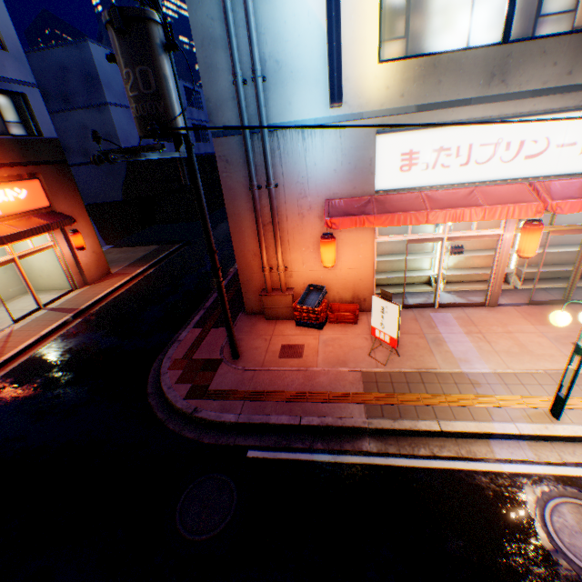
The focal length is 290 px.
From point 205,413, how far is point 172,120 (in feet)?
19.0

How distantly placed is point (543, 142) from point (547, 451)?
7171 mm

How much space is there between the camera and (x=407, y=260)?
10.8 meters

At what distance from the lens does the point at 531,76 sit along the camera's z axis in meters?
6.64

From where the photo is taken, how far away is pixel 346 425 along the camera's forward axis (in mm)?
5941

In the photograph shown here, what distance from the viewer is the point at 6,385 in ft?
28.2

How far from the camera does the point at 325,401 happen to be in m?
6.54

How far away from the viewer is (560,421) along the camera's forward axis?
5531 millimetres

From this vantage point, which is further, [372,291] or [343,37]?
[372,291]

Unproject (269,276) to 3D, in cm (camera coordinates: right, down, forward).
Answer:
(-69, -45, 938)

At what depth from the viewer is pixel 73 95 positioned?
56.7 feet

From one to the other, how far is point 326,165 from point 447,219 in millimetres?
3470

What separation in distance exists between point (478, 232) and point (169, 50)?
8538 mm

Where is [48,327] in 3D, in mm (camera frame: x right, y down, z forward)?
(-9291, 1412, 11156)

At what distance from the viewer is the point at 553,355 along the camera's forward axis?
7121 millimetres

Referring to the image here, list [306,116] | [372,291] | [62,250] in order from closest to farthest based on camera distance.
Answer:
[306,116] → [372,291] → [62,250]

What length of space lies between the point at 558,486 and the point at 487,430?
1138 mm

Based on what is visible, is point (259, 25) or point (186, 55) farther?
point (186, 55)

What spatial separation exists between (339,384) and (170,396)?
4171 millimetres

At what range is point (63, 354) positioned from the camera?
385 inches

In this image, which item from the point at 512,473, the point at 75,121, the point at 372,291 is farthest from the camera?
the point at 75,121

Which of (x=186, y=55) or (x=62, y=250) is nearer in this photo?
(x=62, y=250)

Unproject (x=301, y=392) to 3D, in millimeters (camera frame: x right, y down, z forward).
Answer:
(247, 2390, 6859)
